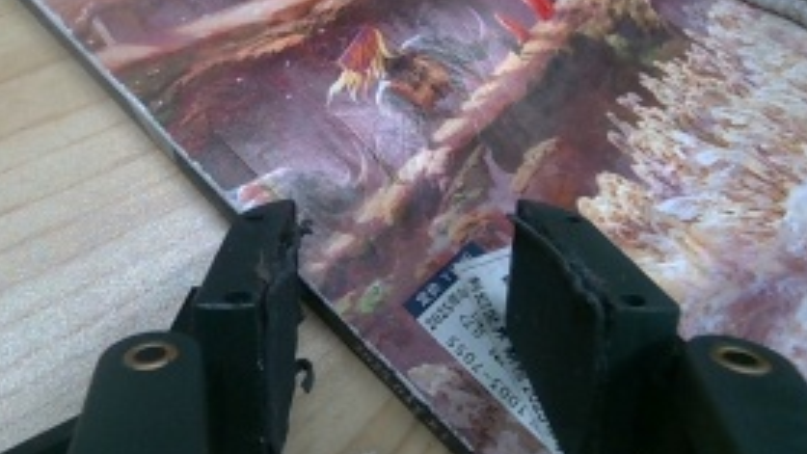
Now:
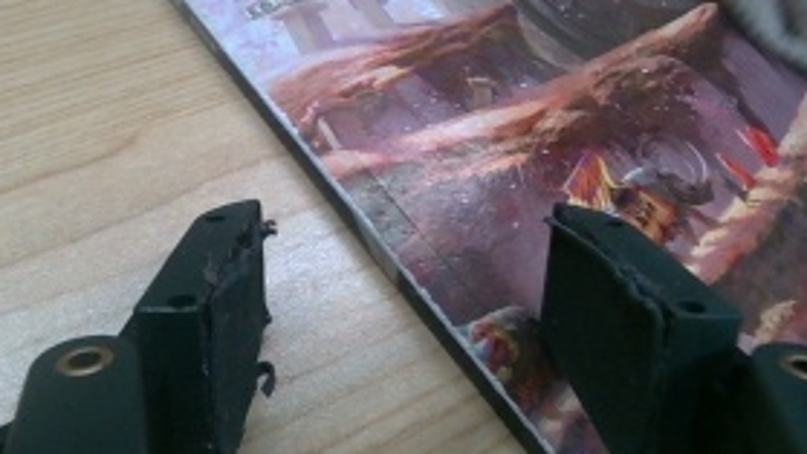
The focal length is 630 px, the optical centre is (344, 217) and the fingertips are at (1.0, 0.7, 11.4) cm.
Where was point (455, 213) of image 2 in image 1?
[229, 92]
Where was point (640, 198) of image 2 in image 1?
[415, 64]
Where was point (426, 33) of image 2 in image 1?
out of view
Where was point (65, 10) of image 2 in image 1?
out of view
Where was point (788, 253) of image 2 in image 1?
[555, 96]
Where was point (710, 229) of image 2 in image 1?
[482, 84]
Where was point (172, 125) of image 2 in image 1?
out of view
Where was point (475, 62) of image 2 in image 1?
out of view
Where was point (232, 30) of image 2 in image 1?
out of view
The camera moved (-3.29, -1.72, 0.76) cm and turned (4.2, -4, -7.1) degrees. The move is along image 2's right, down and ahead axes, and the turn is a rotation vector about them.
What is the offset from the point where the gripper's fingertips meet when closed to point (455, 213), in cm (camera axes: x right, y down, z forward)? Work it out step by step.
Match in image 1: (229, 92)
Lens distortion: small
Without the rotation = (229, 92) rotated by (-4.2, 4, 7.1) degrees = (288, 130)
Parallax in x = 288 - 455 = -167 px
Pixels from centre = 288 - 344 = -56 px
Depth = (focal length * move right - pixels from centre * move ahead) / parallax = (630 * (-3.29) - (-56) * 0.76) / (-167) = (-2072.7 - (-42.56)) / (-167) = -2030.14 / (-167) = 12.2 cm
Right of the camera = (x - centre x) * depth / focal length = (455 - 344) * 12.2 / 630 = 2.1 cm
Down from the camera = (y - centre y) * depth / focal length = (213 - 217) * 12.2 / 630 = -0.1 cm
From the fingertips = (right, down, depth) - fingertips = (2.1, -0.1, 12.2) - (1.0, 0.7, 11.4) = (1.1, -0.8, 0.8) cm
Between the fingers? maybe
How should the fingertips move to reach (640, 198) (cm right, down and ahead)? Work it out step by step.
Match in image 1: (415, 64)
Lens distortion: small
Without the rotation = (415, 64) rotated by (-4.2, 4, 7.1) degrees = (474, 123)
Parallax in x = 474 - 640 = -166 px
Pixels from centre = 474 - 344 = 130 px
Depth = (focal length * move right - pixels from centre * move ahead) / parallax = (630 * (-3.29) - 130 * 0.76) / (-166) = (-2072.7 - 98.8) / (-166) = -2171.5 / (-166) = 13.1 cm
Right of the camera = (x - centre x) * depth / focal length = (640 - 344) * 13.1 / 630 = 6.2 cm
Down from the camera = (y - centre y) * depth / focal length = (198 - 217) * 13.1 / 630 = -0.4 cm
From the fingertips = (right, down, depth) - fingertips = (6.2, -0.4, 13.1) - (1.0, 0.7, 11.4) = (5.2, -1.1, 1.7) cm
Between the fingers? no
